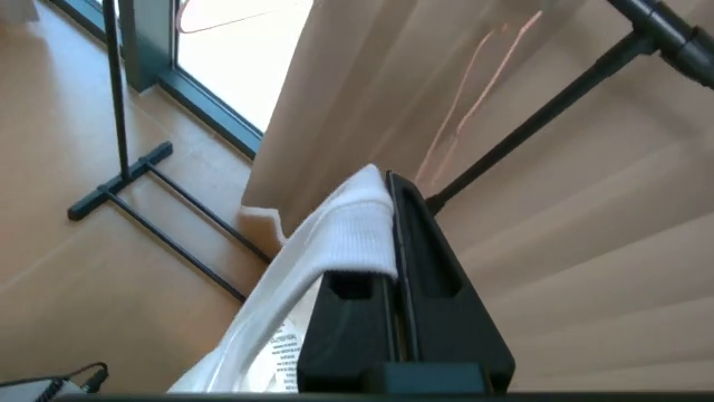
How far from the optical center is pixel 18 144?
46.35 inches

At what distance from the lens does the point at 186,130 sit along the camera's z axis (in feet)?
4.67

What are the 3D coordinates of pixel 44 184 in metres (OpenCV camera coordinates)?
(-1.003, -0.053, 1.156)

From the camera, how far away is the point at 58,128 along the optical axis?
124.2 centimetres

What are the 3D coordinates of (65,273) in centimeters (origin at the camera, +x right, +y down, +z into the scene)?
(-87.3, 21.8, 108.0)

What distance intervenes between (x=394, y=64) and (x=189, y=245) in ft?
3.05

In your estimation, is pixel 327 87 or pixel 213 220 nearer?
pixel 327 87

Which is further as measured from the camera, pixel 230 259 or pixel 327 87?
pixel 230 259

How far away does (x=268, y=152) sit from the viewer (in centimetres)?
121.5

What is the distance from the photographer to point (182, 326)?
1140 mm

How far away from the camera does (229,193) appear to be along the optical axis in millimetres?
1382

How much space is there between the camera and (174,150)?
1369mm

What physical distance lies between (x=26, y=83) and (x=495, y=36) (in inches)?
61.33

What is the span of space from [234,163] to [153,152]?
11.47 inches

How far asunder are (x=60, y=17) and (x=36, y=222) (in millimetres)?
876

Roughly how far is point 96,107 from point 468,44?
1.34m

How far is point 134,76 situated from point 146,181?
0.45 meters

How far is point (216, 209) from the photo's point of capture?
4.390ft

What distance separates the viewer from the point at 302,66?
872mm

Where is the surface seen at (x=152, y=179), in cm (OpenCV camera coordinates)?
(-72.4, -7.9, 129.5)
